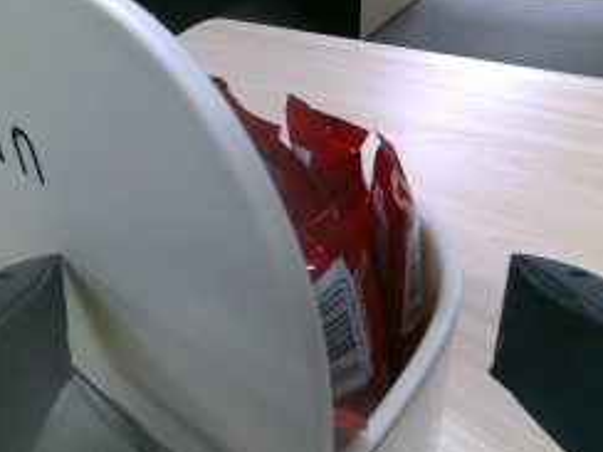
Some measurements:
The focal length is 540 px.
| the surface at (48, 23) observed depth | 2.6 inches |
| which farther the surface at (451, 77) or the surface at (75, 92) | the surface at (451, 77) |
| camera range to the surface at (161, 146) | 2.5 inches |
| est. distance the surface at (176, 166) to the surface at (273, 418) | 1.5 inches |
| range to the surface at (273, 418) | 3.0 inches |
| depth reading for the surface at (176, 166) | 2.5 inches |
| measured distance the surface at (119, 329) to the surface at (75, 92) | 1.5 inches |
